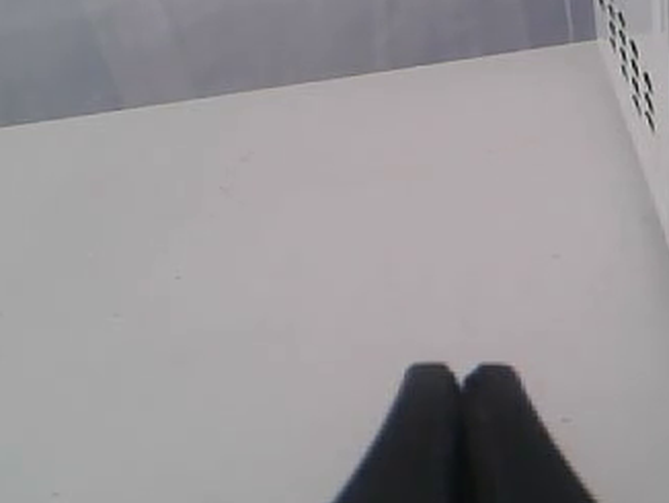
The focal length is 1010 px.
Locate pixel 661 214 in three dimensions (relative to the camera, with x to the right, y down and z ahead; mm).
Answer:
(133, -15, 401)

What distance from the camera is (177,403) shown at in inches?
16.62

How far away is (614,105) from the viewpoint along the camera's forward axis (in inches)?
21.07

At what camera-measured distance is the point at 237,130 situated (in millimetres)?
611

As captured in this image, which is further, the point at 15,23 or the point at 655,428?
the point at 15,23

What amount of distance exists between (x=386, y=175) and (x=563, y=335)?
0.162 meters

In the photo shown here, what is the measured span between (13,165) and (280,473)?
33.5 cm

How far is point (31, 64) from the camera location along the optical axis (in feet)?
2.370

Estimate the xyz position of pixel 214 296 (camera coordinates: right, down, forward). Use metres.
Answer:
(-0.054, 0.020, 0.475)

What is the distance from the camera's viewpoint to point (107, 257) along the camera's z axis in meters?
0.523

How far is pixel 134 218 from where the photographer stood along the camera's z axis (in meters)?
0.549

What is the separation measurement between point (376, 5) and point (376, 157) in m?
0.159

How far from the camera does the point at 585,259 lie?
43.3cm

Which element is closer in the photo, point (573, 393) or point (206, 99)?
point (573, 393)

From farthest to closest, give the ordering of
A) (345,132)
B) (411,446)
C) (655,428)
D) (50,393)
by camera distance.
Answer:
(345,132) > (50,393) > (655,428) > (411,446)

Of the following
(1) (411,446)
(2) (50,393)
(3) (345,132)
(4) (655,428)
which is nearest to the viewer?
(1) (411,446)

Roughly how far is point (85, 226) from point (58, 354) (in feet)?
0.341

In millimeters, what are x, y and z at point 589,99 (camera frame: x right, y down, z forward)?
(142, -84, 546)

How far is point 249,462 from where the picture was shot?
38.7cm

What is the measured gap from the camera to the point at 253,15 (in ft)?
2.215

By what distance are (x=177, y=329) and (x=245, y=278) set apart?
0.133 ft

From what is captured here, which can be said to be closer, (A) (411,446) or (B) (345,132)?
(A) (411,446)

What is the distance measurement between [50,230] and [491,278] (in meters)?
0.250
